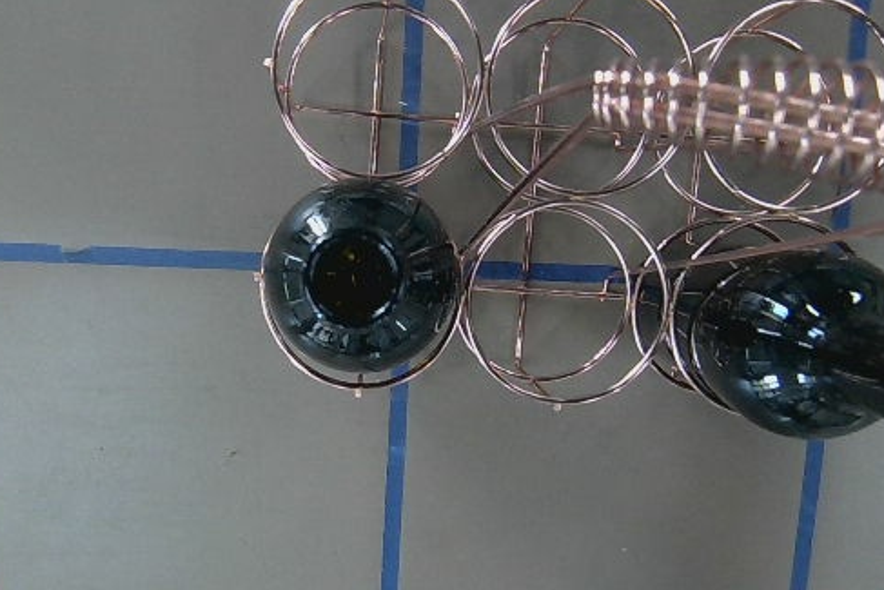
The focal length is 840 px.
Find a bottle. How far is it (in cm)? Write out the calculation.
Pixel: (803, 340)
Edge pixels: (811, 436), (830, 250)
Apparent size = √((830 - 811)² + (436 - 250)²) = 187 px
True size ≈ 7.0 cm
Distance from the camera = focal length · true size / apparent size = 840 · 7.0 / 187 = 31.4 cm
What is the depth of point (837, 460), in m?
0.48
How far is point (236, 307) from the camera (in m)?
0.47
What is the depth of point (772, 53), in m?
0.45
